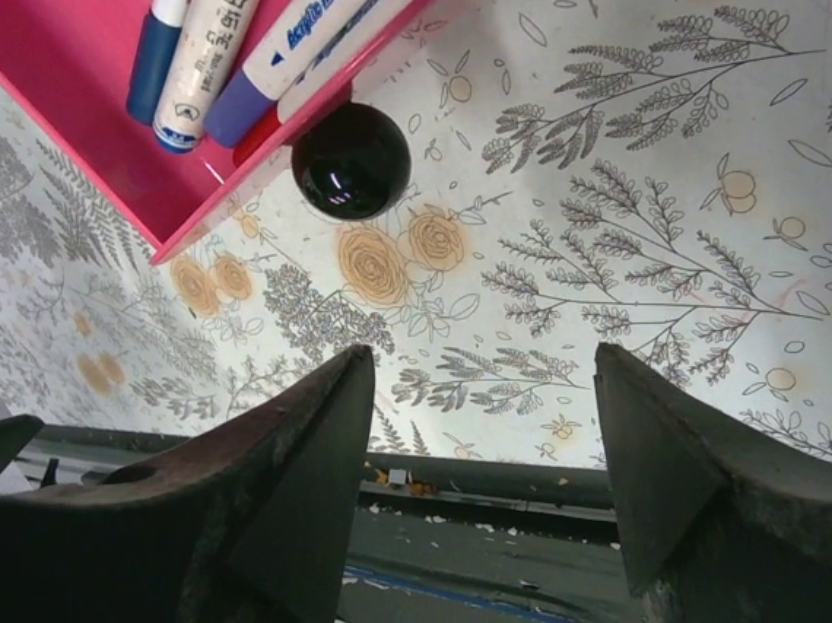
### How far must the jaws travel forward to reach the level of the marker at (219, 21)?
Approximately 74 mm

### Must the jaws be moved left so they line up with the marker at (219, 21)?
Yes

